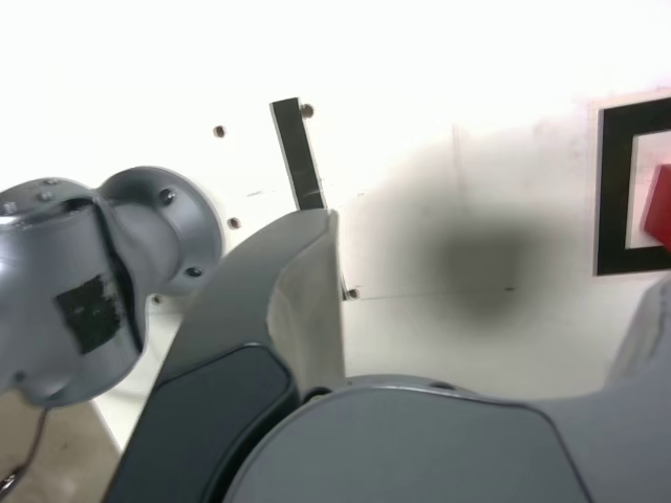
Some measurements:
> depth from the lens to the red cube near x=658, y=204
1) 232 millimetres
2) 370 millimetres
1
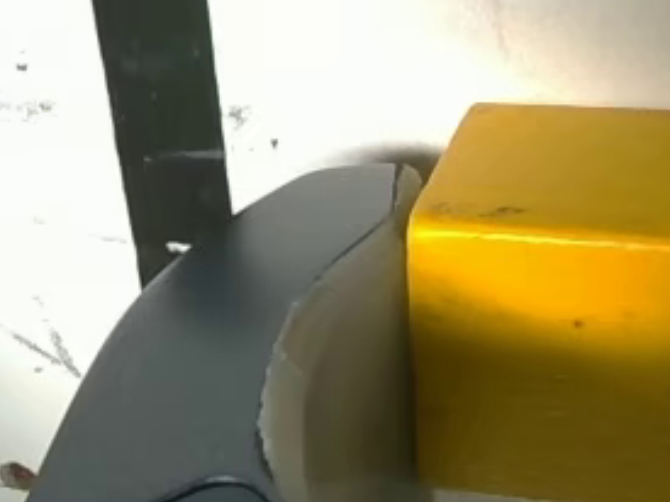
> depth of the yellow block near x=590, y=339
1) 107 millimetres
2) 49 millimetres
1
